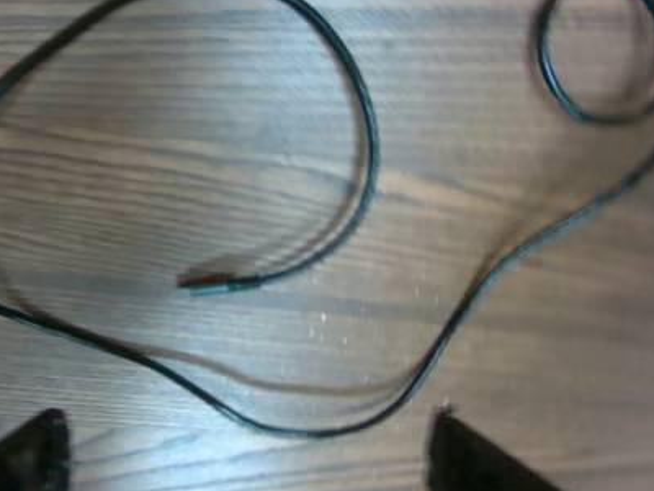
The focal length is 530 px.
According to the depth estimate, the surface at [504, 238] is 30.6 cm from the camera.
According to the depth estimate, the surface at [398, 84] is 26.7 cm from the camera.
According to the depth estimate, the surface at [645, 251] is 33.0 cm from the camera.
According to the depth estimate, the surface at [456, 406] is 33.3 cm from the camera.
